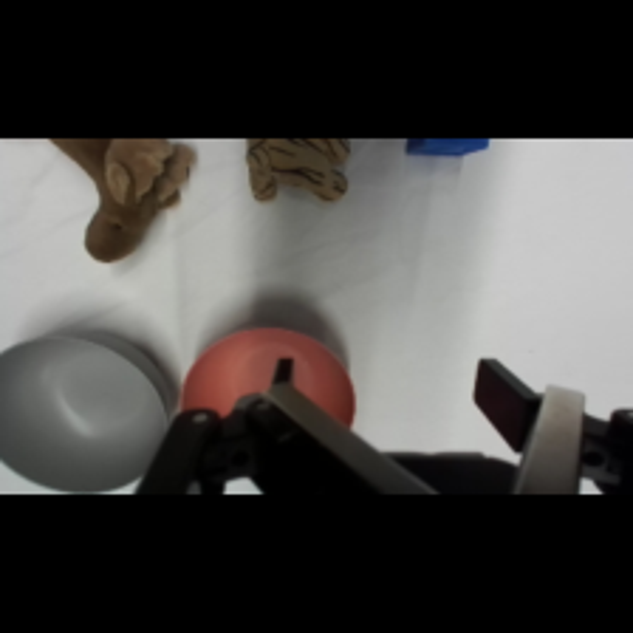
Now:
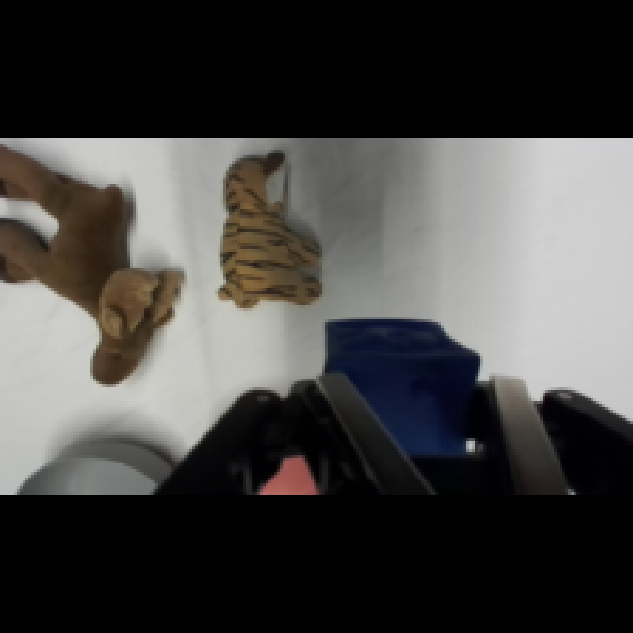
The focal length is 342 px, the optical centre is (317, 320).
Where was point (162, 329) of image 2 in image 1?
[165, 213]
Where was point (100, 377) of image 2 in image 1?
[94, 249]
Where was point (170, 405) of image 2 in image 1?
[164, 302]
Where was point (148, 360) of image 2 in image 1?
[146, 246]
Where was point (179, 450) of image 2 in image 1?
[168, 353]
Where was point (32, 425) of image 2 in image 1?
[4, 306]
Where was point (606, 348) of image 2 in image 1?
[599, 297]
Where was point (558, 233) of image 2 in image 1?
[580, 171]
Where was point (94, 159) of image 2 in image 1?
out of view
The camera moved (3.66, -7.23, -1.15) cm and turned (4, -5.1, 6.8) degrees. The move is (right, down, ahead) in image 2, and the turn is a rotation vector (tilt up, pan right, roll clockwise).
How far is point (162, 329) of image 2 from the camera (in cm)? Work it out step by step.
Match in image 1: (165, 213)
Lens distortion: small
Without the rotation = (165, 213) rotated by (-4, 5.1, -6.8) degrees = (193, 258)
Parallax in y = 258 − 329 = -71 px
Pixels from centre = 258 − 320 = -62 px
Depth = (focal length × move down − pixels from centre × move ahead) / parallax = (342 × (-7.23) − (-62) × (-1.15)) / (-71) = (-2472.66 − 71.3) / (-71) = -2543.96 / (-71) = 35.8 cm
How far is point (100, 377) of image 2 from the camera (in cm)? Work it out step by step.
Match in image 1: (94, 249)
Lens distortion: small
Without the rotation = (94, 249) rotated by (-4, 5.1, -6.8) degrees = (132, 300)
Parallax in y = 300 − 377 = -77 px
Pixels from centre = 300 − 320 = -20 px
Depth = (focal length × move down − pixels from centre × move ahead) / parallax = (342 × (-7.23) − (-20) × (-1.15)) / (-77) = (-2472.66 − 23) / (-77) = -2495.66 / (-77) = 32.4 cm
